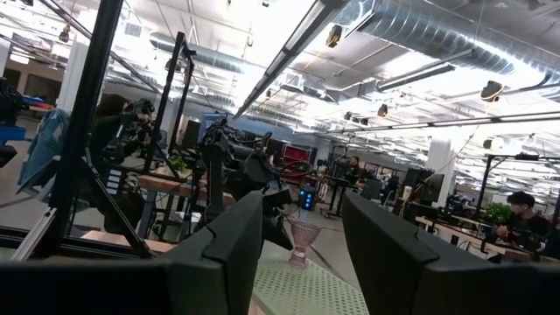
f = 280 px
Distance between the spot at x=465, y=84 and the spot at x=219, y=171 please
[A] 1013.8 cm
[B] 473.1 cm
[B] 473.1 cm
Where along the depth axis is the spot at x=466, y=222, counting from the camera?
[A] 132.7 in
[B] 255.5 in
[A] 132.7 in
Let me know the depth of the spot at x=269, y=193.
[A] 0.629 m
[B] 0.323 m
[A] 0.629 m
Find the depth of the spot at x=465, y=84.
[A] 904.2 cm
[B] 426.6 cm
[B] 426.6 cm
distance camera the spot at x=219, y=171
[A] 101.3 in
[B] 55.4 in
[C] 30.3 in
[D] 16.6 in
[C] 30.3 in
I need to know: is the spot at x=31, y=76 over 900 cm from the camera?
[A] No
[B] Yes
[A] No
